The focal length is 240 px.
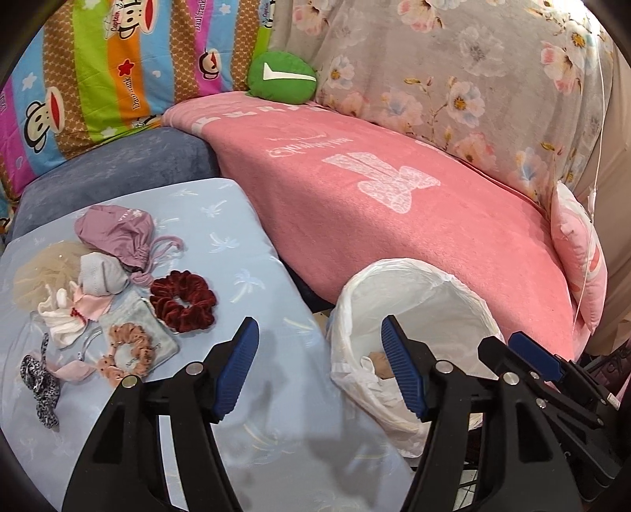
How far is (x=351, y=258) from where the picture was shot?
1.415 feet

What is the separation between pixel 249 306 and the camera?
261 millimetres

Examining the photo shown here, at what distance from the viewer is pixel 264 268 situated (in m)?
0.31

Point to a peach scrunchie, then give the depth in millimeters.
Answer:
(129, 355), 176 millimeters

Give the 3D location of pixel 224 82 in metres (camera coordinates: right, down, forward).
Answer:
(-0.442, -0.808, 0.838)

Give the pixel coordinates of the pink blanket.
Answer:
(394, 220)

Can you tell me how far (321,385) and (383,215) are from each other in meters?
0.28

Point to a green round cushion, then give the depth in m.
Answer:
(281, 77), 0.908 m

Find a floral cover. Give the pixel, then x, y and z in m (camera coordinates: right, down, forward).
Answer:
(473, 78), at (0.542, -0.636, 0.553)

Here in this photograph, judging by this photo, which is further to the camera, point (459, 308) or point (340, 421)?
point (459, 308)

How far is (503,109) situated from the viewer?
545 millimetres

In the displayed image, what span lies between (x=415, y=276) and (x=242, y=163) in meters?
0.46

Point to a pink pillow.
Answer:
(580,260)

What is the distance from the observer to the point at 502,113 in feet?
1.83

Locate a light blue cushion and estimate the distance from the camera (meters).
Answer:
[252, 244], 0.334 meters

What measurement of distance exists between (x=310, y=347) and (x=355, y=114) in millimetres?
1092

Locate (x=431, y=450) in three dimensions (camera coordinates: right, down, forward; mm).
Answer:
(28, 49, 42)

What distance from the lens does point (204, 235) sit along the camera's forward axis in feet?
1.07

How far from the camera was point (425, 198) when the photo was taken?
0.46 metres

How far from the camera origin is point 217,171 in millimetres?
695

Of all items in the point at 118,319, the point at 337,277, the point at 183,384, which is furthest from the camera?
the point at 337,277

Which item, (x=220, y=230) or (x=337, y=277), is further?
(x=337, y=277)

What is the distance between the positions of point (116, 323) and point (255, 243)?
8.57 inches
